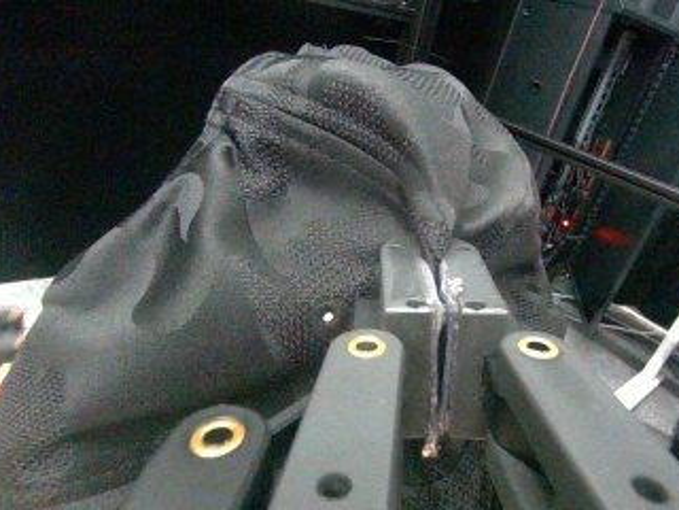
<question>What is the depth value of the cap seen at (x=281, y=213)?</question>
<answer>Depth: 0.125m.</answer>
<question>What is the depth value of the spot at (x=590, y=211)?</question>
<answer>Depth: 1.917m.</answer>
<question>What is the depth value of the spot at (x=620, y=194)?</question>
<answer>Depth: 1.702m.</answer>
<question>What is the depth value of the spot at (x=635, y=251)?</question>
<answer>Depth: 1.496m.</answer>
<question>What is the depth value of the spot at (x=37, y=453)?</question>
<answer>Depth: 0.104m.</answer>
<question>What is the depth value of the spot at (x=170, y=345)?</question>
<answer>Depth: 0.104m.</answer>
